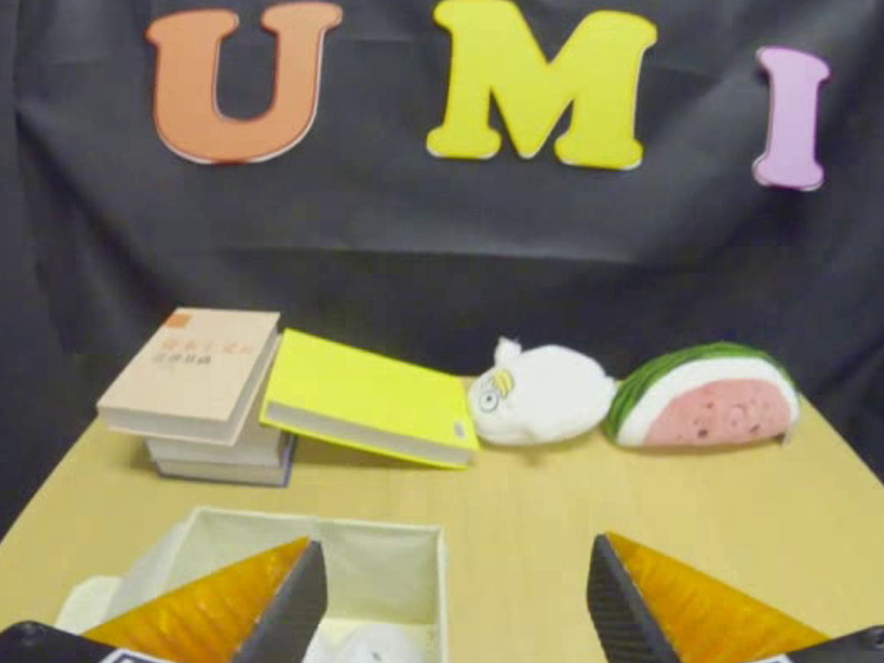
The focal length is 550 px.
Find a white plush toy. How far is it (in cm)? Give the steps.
Pixel: (540, 400)
Edge pixels: (471, 387), (610, 406)
Size in pixels = sqrt((610 - 471)**2 + (406 - 387)**2) = 140 px
Physical size ~ 14.4 cm
Depth = focal length * physical size / size in pixels = 550 * 14.4 / 140 = 56.6 cm
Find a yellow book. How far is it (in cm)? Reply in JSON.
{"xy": [405, 417], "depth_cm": 52.8}
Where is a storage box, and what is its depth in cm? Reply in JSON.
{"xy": [366, 594], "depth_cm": 31.7}
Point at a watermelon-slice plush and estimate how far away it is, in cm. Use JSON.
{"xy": [719, 378], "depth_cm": 52.1}
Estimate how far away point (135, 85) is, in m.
0.657
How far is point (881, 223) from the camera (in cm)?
74.5
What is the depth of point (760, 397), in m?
0.521
